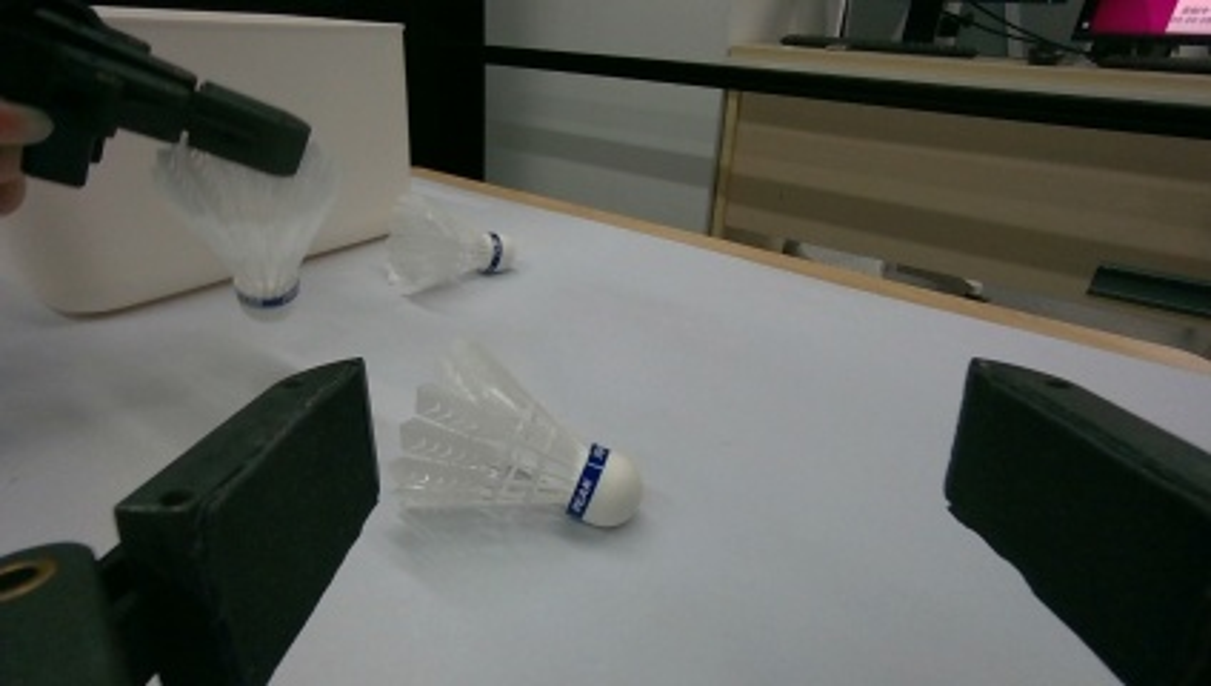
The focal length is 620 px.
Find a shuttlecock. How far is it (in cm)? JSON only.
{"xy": [255, 212], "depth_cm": 25.0}
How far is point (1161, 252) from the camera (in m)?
1.121
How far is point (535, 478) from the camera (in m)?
0.204
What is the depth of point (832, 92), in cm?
102.2
